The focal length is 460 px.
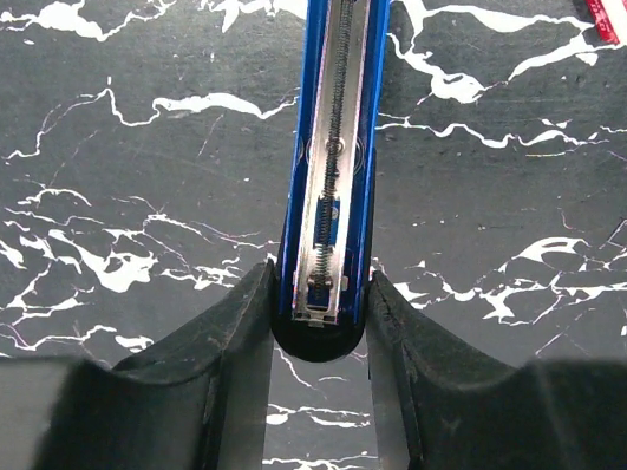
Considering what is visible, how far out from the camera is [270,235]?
22.9 centimetres

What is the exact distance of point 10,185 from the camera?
237 millimetres

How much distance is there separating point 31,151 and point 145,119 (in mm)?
64

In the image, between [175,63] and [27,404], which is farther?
[175,63]

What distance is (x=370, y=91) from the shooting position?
0.422ft

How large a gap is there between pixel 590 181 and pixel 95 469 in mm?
214

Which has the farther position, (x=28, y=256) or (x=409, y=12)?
(x=28, y=256)

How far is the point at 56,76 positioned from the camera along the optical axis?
204 millimetres

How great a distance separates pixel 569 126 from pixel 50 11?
219mm

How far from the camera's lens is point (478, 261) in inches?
8.67

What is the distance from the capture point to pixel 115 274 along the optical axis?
10.07 inches

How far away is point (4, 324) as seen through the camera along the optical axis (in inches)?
11.33

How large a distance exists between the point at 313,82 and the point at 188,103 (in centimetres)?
9.1

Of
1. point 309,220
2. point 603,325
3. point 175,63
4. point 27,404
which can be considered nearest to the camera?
point 27,404

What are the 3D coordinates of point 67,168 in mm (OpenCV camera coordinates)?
(-119, -33, 226)

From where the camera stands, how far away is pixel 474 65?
6.98 inches

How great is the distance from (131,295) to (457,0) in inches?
8.58

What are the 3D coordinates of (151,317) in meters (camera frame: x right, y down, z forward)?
(-0.092, 0.047, 0.267)

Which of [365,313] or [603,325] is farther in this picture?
[603,325]

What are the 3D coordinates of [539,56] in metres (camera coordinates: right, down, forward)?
(0.087, -0.069, 0.172)

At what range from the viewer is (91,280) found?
0.854 ft

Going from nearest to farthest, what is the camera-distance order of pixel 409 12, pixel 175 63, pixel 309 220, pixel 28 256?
pixel 309 220 → pixel 409 12 → pixel 175 63 → pixel 28 256

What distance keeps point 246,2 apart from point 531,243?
0.533 ft
